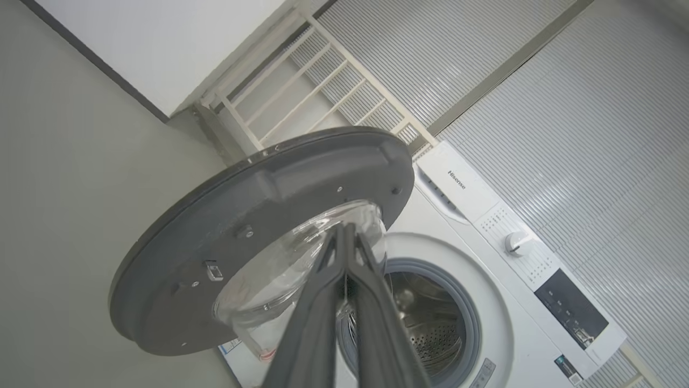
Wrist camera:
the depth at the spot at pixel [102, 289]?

0.554 m

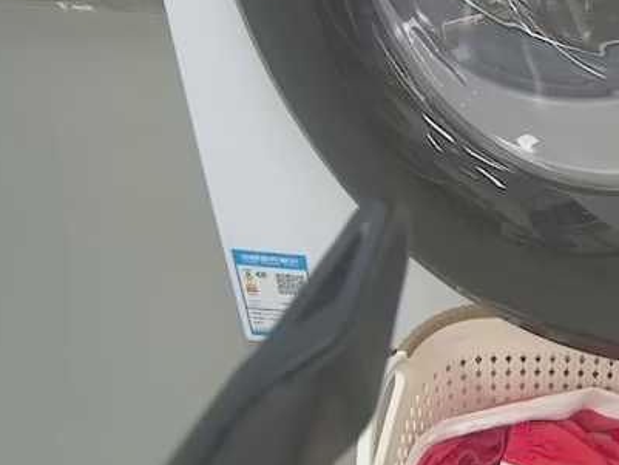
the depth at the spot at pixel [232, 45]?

0.568 m

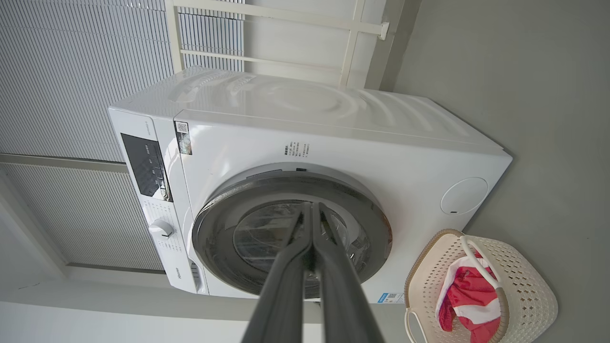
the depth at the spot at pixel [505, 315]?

0.346 m

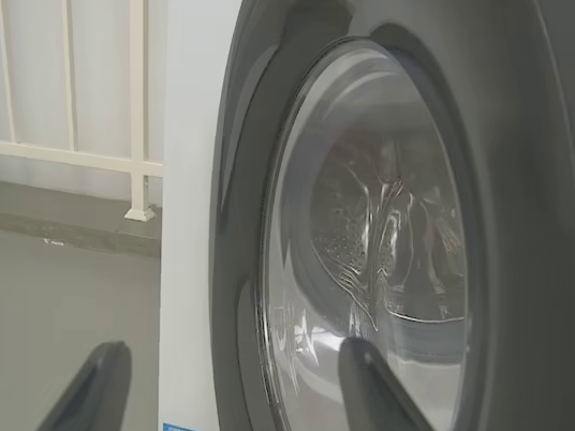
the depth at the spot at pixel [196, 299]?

0.563 m

